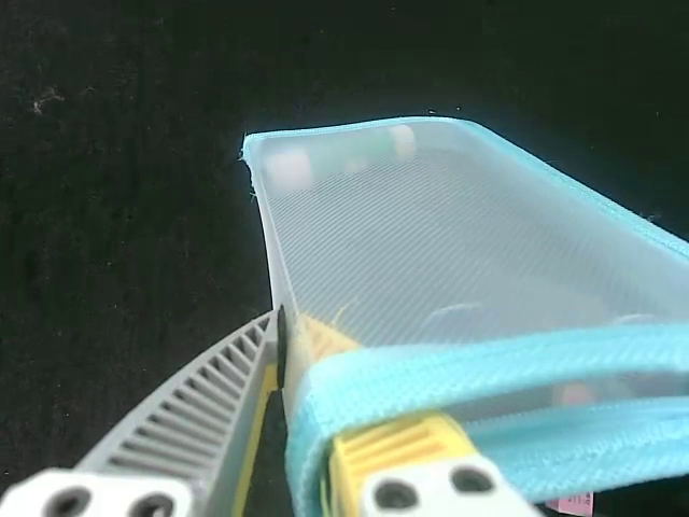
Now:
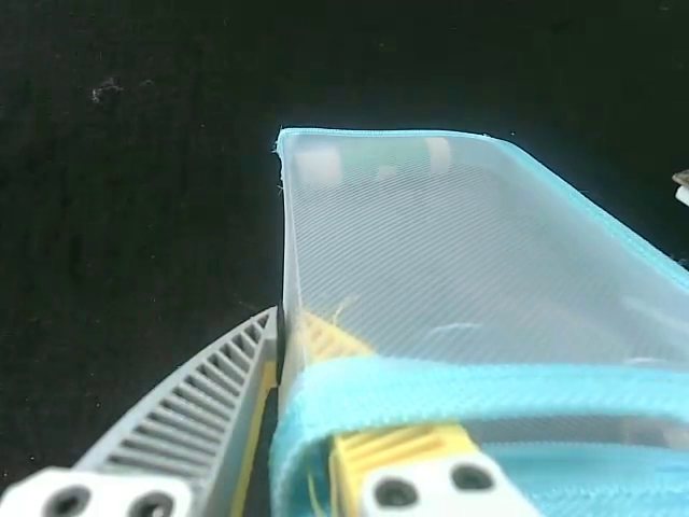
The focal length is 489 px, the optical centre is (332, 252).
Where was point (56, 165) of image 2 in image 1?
[4, 181]
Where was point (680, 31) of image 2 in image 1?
out of view
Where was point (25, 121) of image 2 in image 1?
out of view
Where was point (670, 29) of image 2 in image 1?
out of view
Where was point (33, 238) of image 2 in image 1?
out of view
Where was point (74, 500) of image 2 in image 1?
on the gripper
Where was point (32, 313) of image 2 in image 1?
out of view
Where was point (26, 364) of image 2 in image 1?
out of view
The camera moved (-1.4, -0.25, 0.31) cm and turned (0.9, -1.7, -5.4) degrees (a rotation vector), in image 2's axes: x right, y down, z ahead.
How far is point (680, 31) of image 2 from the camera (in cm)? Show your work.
Same point in image 1: out of view, so can't triangulate
Depth by eye ≈ 28.5 cm
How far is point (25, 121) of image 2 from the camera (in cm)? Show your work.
Same point in image 1: out of view, so can't triangulate
Depth by eye ≈ 25.1 cm
